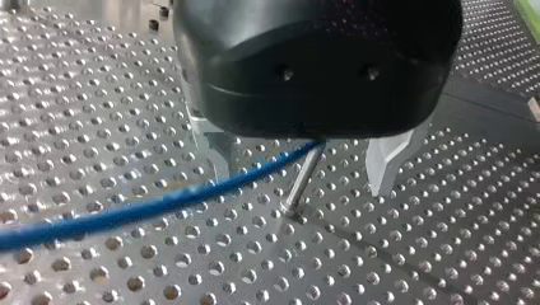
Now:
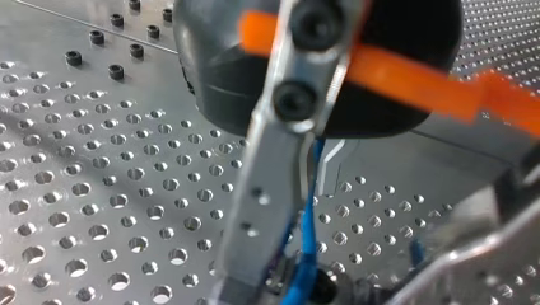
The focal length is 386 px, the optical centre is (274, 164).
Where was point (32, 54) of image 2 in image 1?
[124, 22]
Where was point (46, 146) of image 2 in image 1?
[155, 77]
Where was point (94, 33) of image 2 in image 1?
[161, 9]
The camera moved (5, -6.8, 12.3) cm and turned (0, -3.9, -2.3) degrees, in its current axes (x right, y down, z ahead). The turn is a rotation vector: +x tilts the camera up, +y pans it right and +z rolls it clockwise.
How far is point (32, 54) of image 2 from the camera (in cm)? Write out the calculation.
Match in image 1: (124, 22)
Lens distortion: small
Without the rotation = (124, 22) rotated by (0, 3.9, 2.3) degrees = (159, 20)
Disparity in x = 159 - 32 = 127 px
Pixels from centre = 159 - 274 = -115 px
Depth = (focal length · move right - pixels from centre · move ahead) / disparity = (386 · 5 - (-115) · 12.3) / 127 = (1930 - (-1414.5)) / 127 = 3344.5 / 127 = 26.3 cm
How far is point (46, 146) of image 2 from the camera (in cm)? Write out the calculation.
Match in image 1: (155, 77)
Lens distortion: small
Without the rotation = (155, 77) rotated by (0, 3.9, 2.3) degrees = (187, 74)
Disparity in x = 187 - 46 = 141 px
Pixels from centre = 187 - 274 = -87 px
Depth = (focal length · move right - pixels from centre · move ahead) / disparity = (386 · 5 - (-87) · 12.3) / 141 = (1930 - (-1070.1)) / 141 = 3000.1 / 141 = 21.3 cm
